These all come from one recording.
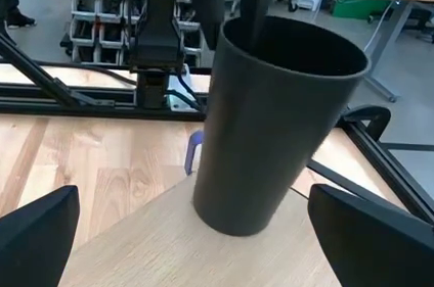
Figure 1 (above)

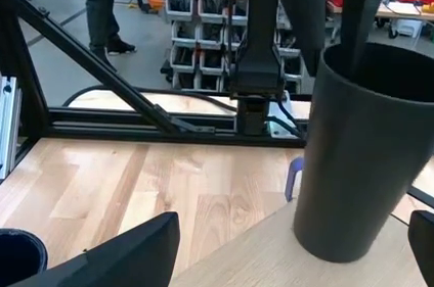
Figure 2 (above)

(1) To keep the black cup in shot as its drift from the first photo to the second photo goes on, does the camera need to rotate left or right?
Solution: Right.
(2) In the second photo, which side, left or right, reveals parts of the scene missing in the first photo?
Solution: Left.
